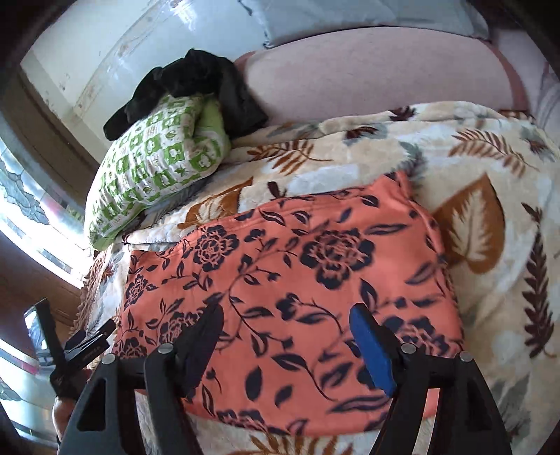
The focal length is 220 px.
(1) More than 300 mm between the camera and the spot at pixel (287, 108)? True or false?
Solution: true
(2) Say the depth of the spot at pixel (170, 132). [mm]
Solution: about 323 mm
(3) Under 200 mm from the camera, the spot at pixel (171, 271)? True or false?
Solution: false
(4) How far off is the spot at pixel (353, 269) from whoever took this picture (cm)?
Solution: about 19.5 cm
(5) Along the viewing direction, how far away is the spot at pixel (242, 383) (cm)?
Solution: about 17.0 cm
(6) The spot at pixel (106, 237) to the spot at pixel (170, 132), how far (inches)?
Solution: about 13.4 in
